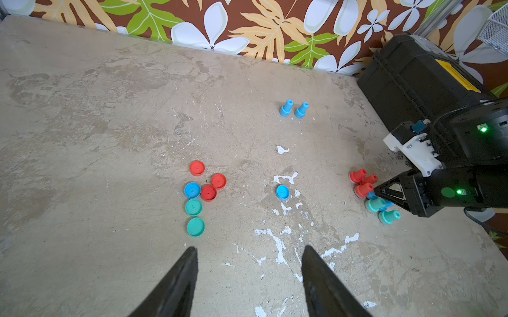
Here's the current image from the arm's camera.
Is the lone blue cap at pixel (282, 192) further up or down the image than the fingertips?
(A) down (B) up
B
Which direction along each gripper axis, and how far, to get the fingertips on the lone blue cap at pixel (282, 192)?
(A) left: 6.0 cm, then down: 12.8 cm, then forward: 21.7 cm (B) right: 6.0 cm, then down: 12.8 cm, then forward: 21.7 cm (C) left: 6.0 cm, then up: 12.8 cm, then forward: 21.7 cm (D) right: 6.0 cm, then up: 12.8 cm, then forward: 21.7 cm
B
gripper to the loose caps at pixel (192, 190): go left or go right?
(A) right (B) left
B
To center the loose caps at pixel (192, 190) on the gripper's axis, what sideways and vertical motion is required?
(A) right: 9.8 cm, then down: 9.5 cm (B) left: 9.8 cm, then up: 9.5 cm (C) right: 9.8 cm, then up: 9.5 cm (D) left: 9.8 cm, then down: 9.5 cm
D
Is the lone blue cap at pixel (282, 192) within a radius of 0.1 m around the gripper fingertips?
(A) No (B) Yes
A
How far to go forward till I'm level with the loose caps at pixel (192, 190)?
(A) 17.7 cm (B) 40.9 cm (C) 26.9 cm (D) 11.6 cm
A
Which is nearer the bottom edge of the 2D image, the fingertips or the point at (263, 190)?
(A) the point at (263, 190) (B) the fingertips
B
